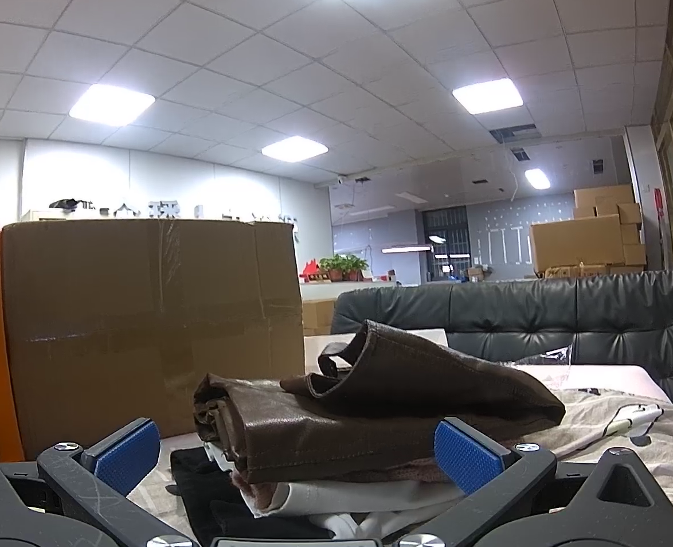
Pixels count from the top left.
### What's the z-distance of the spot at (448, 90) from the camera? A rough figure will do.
about 340 cm

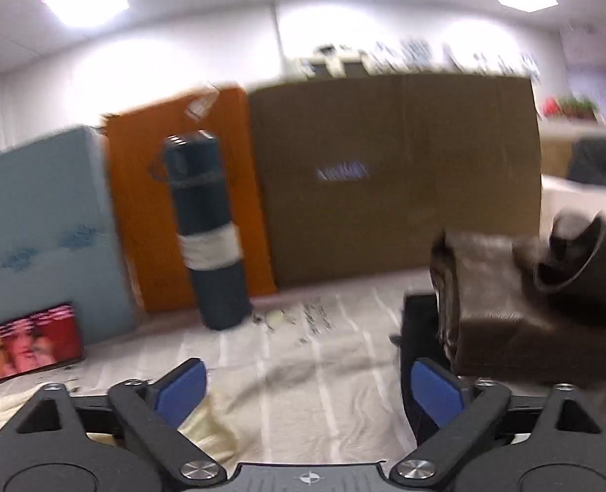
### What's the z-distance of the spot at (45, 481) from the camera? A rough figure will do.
about 4 cm

